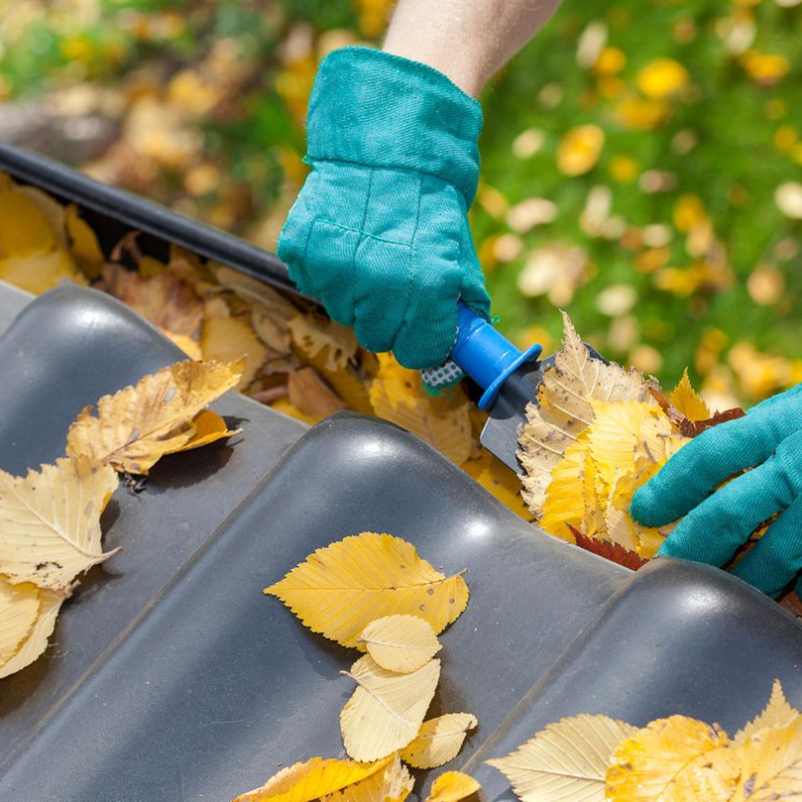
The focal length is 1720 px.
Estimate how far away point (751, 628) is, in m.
0.753
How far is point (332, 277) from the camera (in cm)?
93.2
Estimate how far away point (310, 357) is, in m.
0.990
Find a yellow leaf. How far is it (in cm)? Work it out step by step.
Pixel: (369, 587)
Edge pixels: (265, 590), (466, 587)
Size in the image = sqrt((466 - 265)^2 + (590 - 587)^2) = 201 px
Physical size ≈ 9.3 cm
Depth = focal length * physical size / size in the image = 1720 * 9.3 / 201 = 79.6 cm
